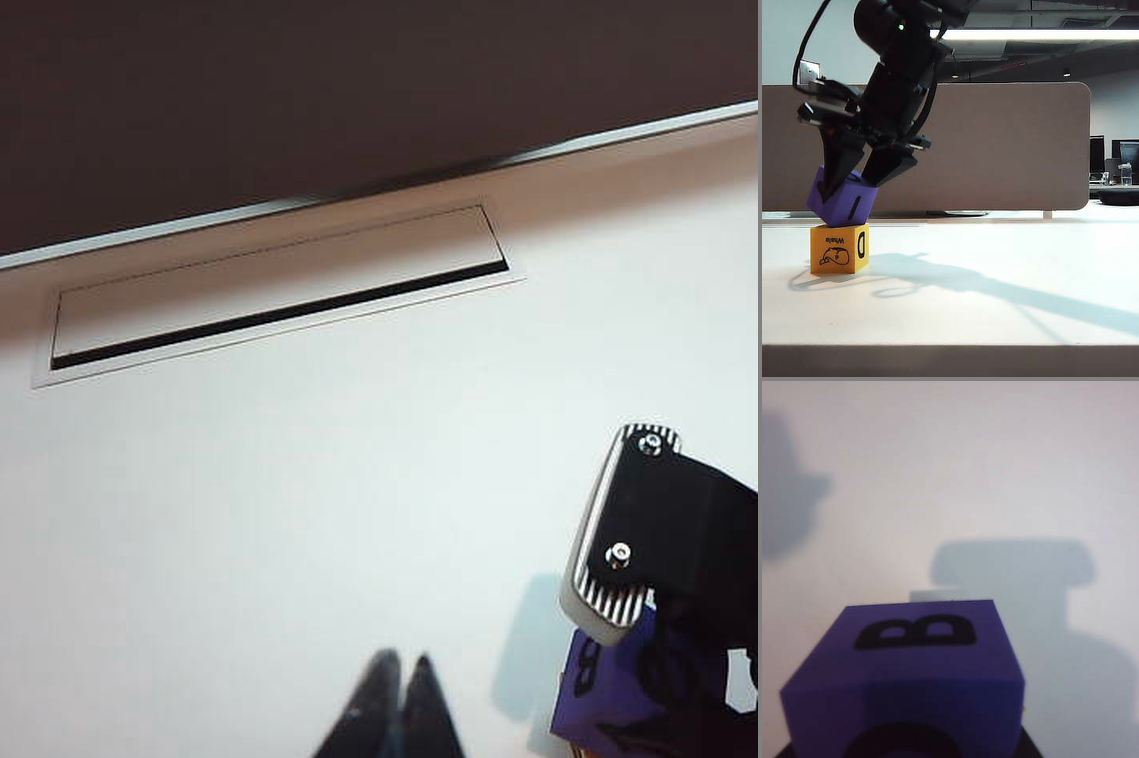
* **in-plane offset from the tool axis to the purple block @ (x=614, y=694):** Right 66 mm and down 180 mm.
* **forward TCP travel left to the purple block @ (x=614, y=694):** 143 mm.
